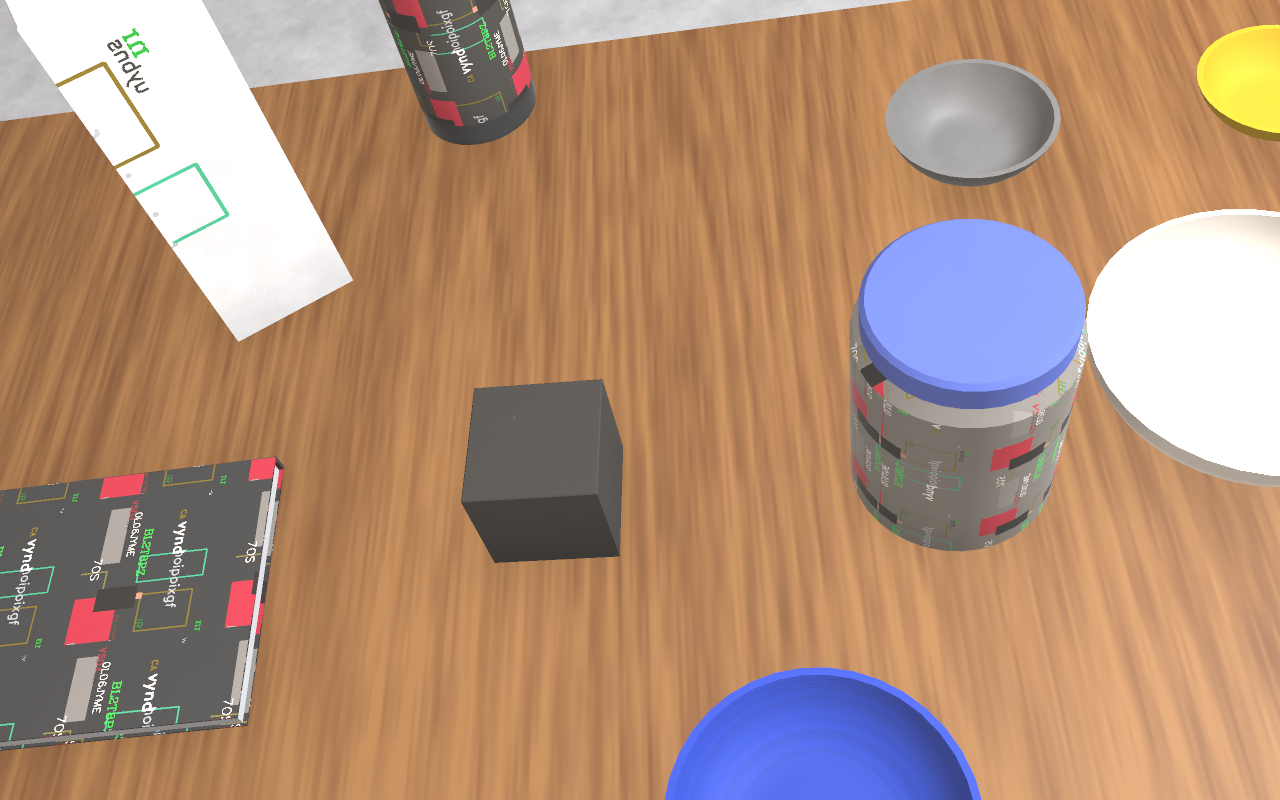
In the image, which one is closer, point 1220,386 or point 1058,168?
point 1220,386

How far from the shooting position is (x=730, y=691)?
49.2 centimetres

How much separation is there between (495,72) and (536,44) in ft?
4.009

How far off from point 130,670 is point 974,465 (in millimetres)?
370

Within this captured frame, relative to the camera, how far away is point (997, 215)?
610 mm

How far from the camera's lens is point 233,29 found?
196.6 centimetres

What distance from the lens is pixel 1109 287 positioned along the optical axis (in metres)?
0.537

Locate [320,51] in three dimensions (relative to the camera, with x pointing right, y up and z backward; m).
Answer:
(-0.506, 0.552, -1.899)

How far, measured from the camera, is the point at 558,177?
673 mm

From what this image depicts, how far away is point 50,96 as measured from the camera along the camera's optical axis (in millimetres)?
1939

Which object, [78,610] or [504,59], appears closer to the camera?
[78,610]

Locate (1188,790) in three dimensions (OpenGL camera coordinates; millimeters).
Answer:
(203, -145, -444)

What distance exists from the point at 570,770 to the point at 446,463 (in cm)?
16.4

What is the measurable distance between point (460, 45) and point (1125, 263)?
0.354 m

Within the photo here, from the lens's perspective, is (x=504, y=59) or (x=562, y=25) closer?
(x=504, y=59)

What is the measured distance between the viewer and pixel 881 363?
16.99 inches

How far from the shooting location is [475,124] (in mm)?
685
